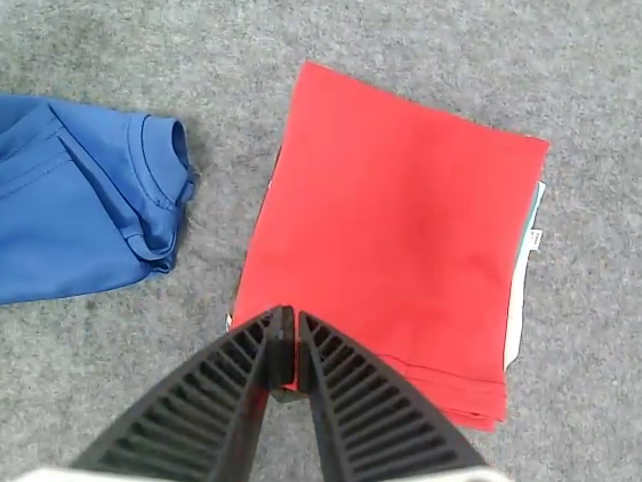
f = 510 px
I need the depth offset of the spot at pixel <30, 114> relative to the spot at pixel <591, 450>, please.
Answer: Around -5.8 cm, I think.
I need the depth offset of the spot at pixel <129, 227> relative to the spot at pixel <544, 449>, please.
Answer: Around -5.6 cm, I think.
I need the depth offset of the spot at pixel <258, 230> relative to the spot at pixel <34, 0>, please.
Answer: Around -5.3 cm, I think.
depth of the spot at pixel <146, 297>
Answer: It's roughly 31.0 cm from the lens.
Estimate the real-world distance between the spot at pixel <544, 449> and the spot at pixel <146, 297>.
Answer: Straight line: 28.2 cm.
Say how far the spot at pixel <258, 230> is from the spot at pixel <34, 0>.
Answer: roughly 21.1 cm
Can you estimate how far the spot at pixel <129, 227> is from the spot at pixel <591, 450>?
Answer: My estimate is 34.2 cm.
